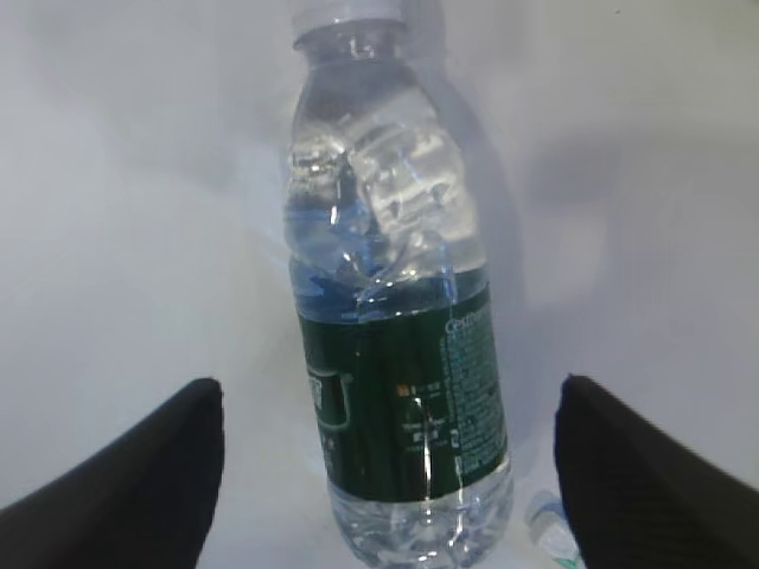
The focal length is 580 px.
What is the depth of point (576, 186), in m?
0.22
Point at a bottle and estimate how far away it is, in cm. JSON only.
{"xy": [388, 273], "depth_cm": 15.9}
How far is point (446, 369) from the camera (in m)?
0.16
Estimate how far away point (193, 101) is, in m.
0.20
